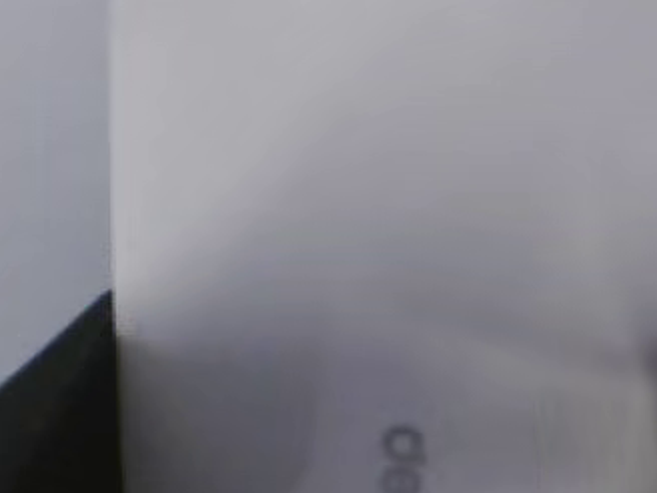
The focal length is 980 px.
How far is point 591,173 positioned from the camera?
0.309 ft

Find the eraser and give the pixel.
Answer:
[405,137]

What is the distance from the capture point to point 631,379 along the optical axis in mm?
100

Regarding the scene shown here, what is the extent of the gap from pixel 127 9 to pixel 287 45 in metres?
0.016

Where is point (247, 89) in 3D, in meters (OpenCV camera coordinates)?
(-0.008, -0.015, 0.095)

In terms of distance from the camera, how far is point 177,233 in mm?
99

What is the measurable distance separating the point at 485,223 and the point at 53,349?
45mm

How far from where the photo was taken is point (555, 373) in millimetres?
101

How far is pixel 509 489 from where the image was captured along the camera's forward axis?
10.6 cm

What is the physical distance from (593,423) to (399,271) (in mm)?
26

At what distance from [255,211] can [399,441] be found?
29mm

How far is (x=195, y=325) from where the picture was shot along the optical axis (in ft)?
0.335

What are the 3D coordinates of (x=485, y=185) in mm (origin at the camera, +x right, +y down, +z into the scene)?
(15, -6, 95)

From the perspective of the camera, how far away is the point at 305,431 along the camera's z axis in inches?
4.13

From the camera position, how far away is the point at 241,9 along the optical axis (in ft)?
0.304
